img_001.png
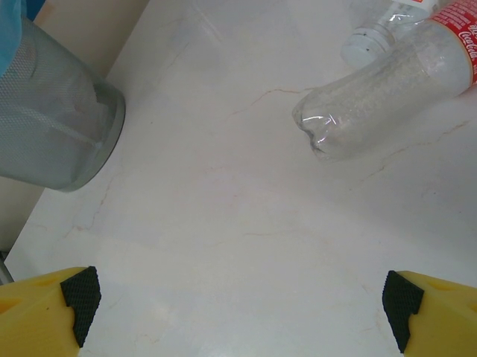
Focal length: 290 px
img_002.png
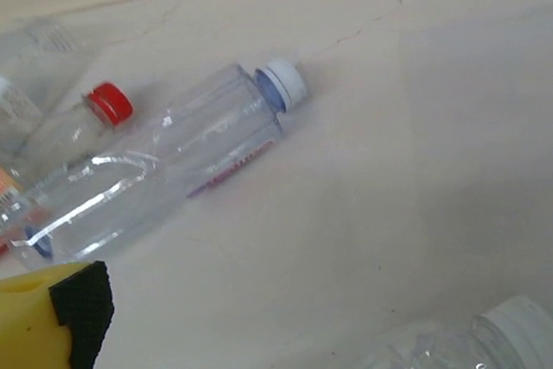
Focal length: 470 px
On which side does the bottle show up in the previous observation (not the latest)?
right
